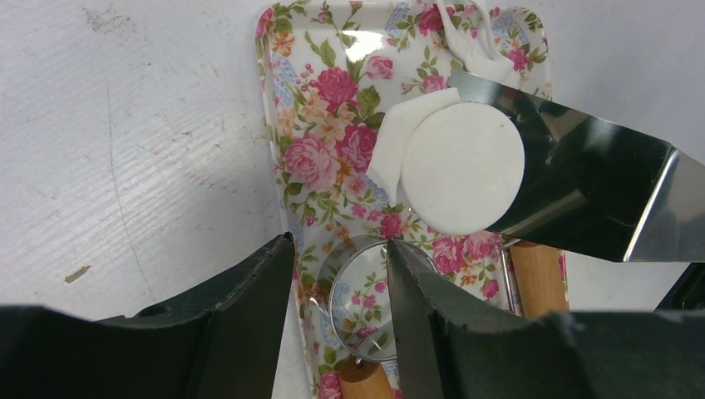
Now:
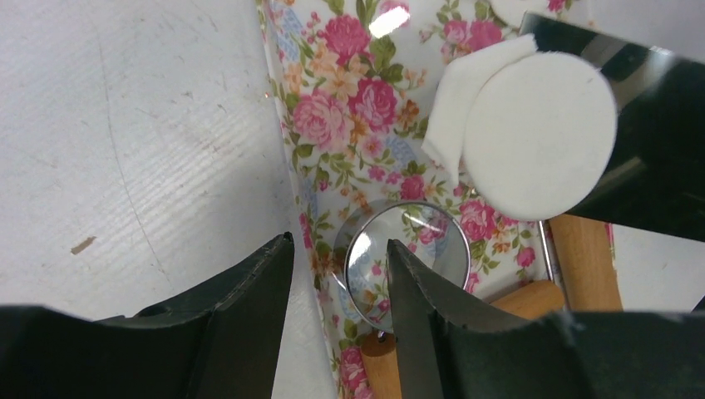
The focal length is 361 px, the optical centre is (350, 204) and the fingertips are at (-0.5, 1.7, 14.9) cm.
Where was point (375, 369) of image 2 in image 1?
[352, 394]
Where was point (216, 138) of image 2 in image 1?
[212, 174]
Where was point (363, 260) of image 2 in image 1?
[343, 290]
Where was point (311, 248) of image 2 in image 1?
[297, 280]
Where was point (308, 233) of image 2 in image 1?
[295, 266]
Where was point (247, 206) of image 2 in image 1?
[238, 239]
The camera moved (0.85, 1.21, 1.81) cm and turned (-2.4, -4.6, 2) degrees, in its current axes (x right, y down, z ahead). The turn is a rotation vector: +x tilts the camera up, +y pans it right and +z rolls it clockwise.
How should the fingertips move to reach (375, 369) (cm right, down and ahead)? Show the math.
Same point in image 1: (352, 394)
Lens distortion: small
Corrected for the turn = (352, 394) rotated by (2.4, 4.6, -2) degrees = (387, 375)
Disparity in x = 387 − 375 = 12 px
Pixels from centre = 387 − 350 = 37 px
Depth = (focal length × move right − pixels from centre × move ahead) ÷ disparity = (361 × 0.85 − 37 × 1.81) ÷ 12 = (306.85 − 66.97) ÷ 12 = 239.88 ÷ 12 = 20.0 cm
Right of the camera = (x − centre x) × depth ÷ focal length = (375 − 350) × 20.0 ÷ 361 = 1.4 cm
Down from the camera = (y − centre y) × depth ÷ focal length = (369 − 204) × 20.0 ÷ 361 = 9.1 cm
From the fingertips = (right, down, depth) − fingertips = (1.4, 9.1, 20.0) − (-0.5, 1.7, 14.9) = (1.9, 7.4, 5.1) cm
If I closed now, would that point be between the fingertips? no
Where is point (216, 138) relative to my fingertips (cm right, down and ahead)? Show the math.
Same point in image 1: (212, 174)
Lens distortion: small
Corrected for the turn = (212, 174) rotated by (2.4, 4.6, -2) degrees = (243, 164)
Disparity in x = 243 − 216 = 27 px
Pixels from centre = 243 − 350 = -107 px
Depth = (focal length × move right − pixels from centre × move ahead) ÷ disparity = (361 × 0.85 − (-107) × 1.81) ÷ 27 = (306.85 − (-193.67)) ÷ 27 = 500.52 ÷ 27 = 18.5 cm
Right of the camera = (x − centre x) × depth ÷ focal length = (216 − 350) × 18.5 ÷ 361 = -6.9 cm
Down from the camera = (y − centre y) × depth ÷ focal length = (138 − 204) × 18.5 ÷ 361 = -3.4 cm
From the fingertips = (right, down, depth) − fingertips = (-6.9, -3.4, 18.5) − (-0.5, 1.7, 14.9) = (-6.4, -5.1, 3.6) cm
If I closed now, would that point be between the fingertips? no
